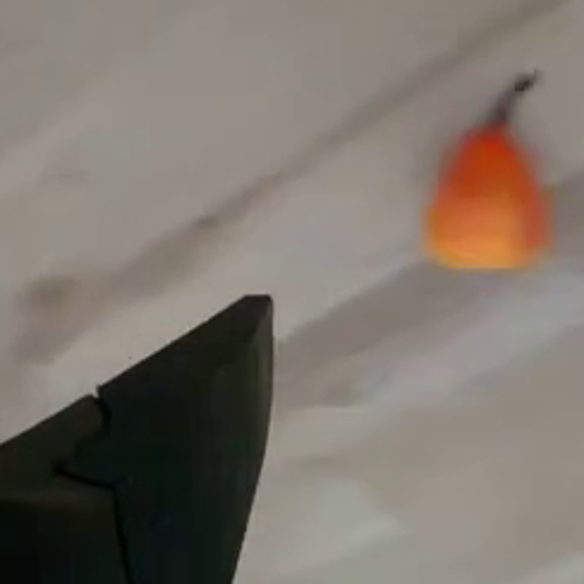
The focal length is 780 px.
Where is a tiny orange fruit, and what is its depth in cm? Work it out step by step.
Location: (489, 202)
Edges: (436, 180), (538, 168)
Apparent size = √((538 − 436)² + (180 − 168)²) = 103 px
Real size ≈ 2.6 cm
Distance from the camera = focal length × real size / apparent size = 780 × 2.6 / 103 = 19.7 cm
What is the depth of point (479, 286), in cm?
22.7
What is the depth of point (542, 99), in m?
0.196
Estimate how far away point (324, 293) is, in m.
0.232
